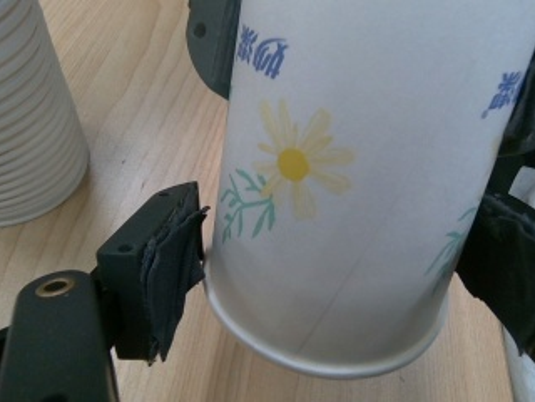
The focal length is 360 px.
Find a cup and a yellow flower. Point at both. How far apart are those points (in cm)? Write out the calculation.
Cup: pixel (373, 96), depth ≈ 5.5 cm
Yellow flower: pixel (305, 154), depth ≈ 5.8 cm
Offset across the image ≈ 1.3 cm
Depth offset = 5.8 − 5.5 = 0.3 cm
Distance = √(offset across the image² + depth offset²) = √(1.3² + 0.3²) = 1.3 cm
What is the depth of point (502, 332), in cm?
20.1
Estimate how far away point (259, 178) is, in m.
0.065
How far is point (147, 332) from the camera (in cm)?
7.0
